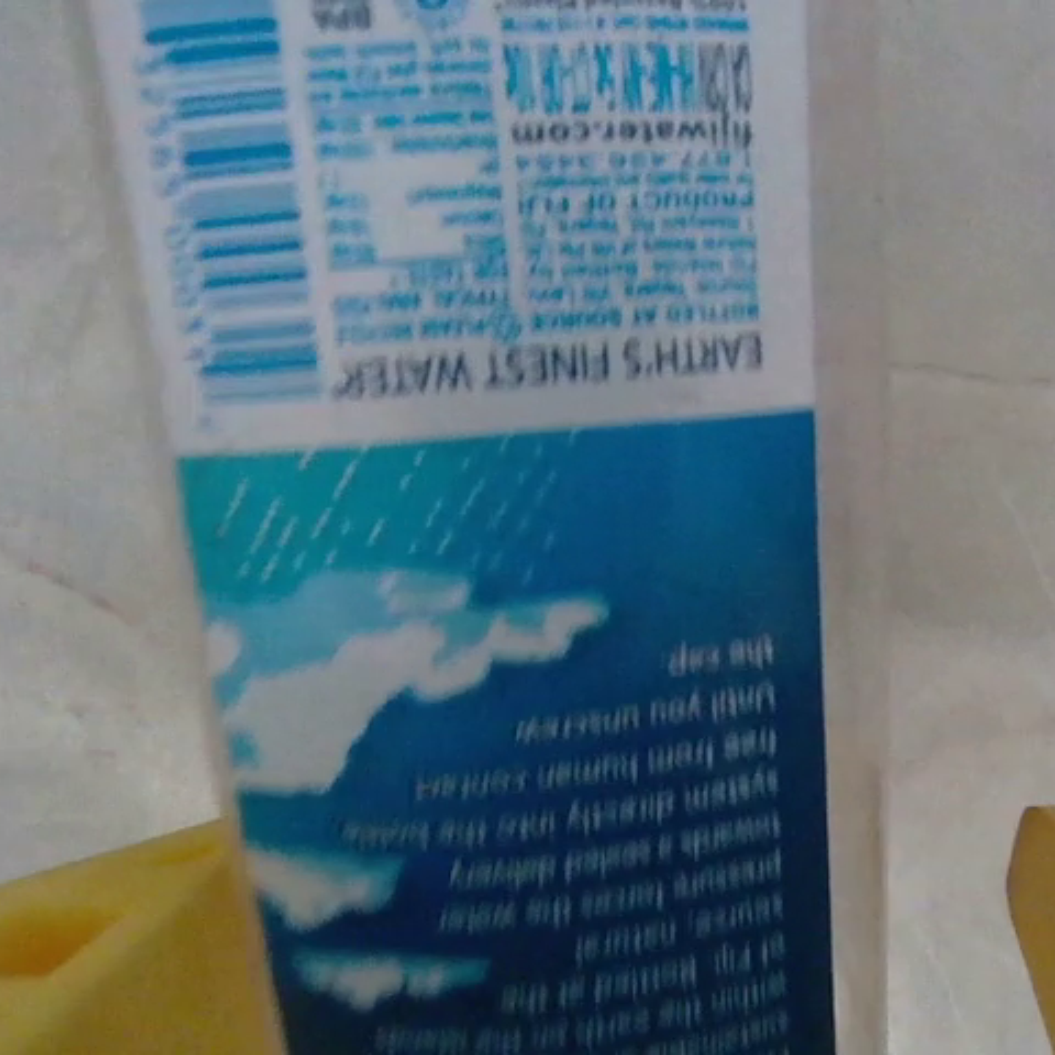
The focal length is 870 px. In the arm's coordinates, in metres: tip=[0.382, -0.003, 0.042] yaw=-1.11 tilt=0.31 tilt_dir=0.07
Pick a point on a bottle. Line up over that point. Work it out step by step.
Bottle: at (515, 275)
Where the gripper would land: (640, 763)
Gap right in the picture ≈ -0.012 m
Gap up in the picture ≈ 0.056 m
Picture right, in the arm's axes = (cos(yaw), sin(yaw)) = (cos(-1.11), sin(-1.11)) = (0.445, -0.896)
Picture up, in the arm's axes = (-sin(yaw), cos(yaw)) = (0.896, 0.445)
Move = gap right × picture right + gap up × picture up = -0.012 × (0.445, -0.896) + 0.056 × (0.896, 0.445) = (0.045, 0.036) m
New position = tip + move = (0.382, -0.003) + (0.045, 0.036) = (0.427, 0.033) m
Distance to move = √(0.045² + 0.036²) = 0.058 m
Lined up before moving (within 0.02 m)? 0.058 ≥ 0.02, so no
